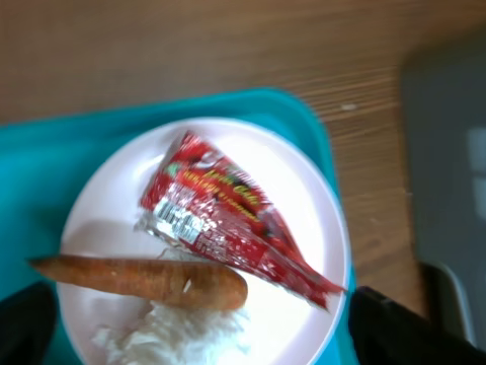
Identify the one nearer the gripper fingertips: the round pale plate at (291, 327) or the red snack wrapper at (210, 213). the red snack wrapper
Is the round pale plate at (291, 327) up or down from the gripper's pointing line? down
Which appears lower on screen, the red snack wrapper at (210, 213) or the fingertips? the fingertips
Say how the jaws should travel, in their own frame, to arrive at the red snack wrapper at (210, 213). right by 0.2 inches, down by 1.3 inches and forward by 4.0 inches
